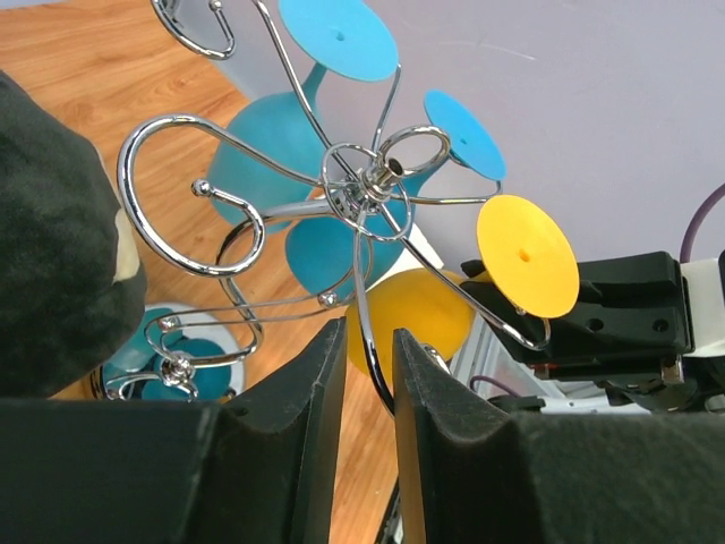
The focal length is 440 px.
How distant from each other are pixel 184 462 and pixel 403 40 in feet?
2.267

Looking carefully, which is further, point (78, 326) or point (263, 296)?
point (263, 296)

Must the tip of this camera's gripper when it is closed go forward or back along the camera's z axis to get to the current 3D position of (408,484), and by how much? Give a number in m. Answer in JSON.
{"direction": "back", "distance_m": 0.072}

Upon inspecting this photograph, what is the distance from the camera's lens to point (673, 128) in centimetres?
56.2

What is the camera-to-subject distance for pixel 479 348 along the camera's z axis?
77.0cm

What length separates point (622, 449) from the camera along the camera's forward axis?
0.106 feet

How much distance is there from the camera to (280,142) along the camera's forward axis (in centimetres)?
31.7

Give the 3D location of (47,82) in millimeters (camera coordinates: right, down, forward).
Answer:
(-365, -219, 495)

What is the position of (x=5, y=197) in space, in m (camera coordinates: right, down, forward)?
(-0.189, -0.040, 0.226)

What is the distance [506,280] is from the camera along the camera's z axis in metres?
0.229

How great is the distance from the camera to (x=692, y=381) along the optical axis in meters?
0.315

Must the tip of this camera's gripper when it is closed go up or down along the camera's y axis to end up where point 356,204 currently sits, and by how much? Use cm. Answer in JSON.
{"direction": "up", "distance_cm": 5.6}

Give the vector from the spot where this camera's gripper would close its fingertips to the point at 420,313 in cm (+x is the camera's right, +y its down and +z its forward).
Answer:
(3.5, 0.6, 14.6)

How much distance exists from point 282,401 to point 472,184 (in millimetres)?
679

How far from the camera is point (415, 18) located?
0.603 m

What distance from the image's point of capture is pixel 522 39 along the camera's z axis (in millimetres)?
570

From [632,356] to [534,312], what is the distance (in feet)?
0.268

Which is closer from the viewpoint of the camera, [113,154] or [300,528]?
[300,528]

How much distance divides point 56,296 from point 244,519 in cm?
27.2

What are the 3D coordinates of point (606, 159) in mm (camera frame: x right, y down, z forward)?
(332, -163, 614)

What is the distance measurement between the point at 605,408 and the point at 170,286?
0.512 metres

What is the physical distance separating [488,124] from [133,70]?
49.6 cm

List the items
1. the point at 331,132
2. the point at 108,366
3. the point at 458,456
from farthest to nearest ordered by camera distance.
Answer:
the point at 331,132
the point at 108,366
the point at 458,456

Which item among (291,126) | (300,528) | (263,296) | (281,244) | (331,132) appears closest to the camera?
(300,528)

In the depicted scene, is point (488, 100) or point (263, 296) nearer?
point (263, 296)

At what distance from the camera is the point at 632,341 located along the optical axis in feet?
0.812

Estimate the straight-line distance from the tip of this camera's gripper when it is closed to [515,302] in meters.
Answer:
0.108
